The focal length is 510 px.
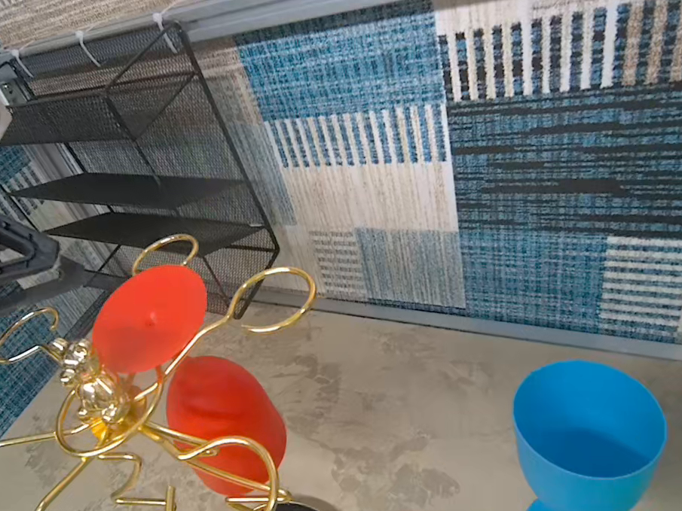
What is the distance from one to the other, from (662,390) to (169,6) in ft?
2.026

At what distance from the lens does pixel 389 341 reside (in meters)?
0.647

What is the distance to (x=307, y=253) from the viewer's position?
2.379 feet

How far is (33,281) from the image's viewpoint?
393 millimetres

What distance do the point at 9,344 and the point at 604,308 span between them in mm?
844

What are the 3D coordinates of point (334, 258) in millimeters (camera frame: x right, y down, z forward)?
(-14, 6, 711)

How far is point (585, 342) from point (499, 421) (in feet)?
0.479

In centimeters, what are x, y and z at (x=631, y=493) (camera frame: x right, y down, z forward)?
(17.0, 13.4, 32.2)

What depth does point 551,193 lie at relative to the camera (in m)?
0.541

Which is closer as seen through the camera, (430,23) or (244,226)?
(430,23)

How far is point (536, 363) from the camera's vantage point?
1.886 feet

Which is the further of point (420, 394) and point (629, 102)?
point (420, 394)

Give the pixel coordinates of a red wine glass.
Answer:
[226,424]

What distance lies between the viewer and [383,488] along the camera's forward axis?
0.504 m

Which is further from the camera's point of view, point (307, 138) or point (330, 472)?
point (307, 138)

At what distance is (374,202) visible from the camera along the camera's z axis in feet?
2.063

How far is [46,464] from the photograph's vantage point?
62.2cm

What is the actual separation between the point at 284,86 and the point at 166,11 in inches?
5.51
